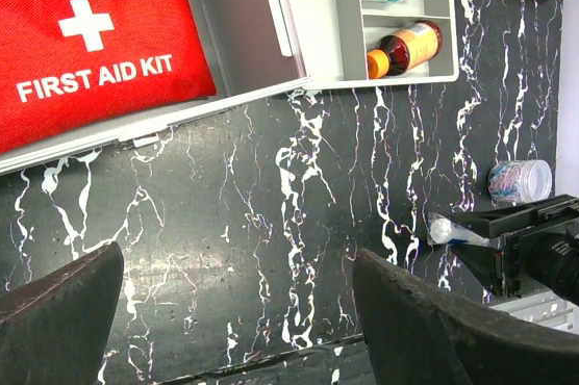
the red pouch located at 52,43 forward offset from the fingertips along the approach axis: 179 millimetres
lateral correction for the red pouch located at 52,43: Left
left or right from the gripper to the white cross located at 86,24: Left
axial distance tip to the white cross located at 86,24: 199 millimetres
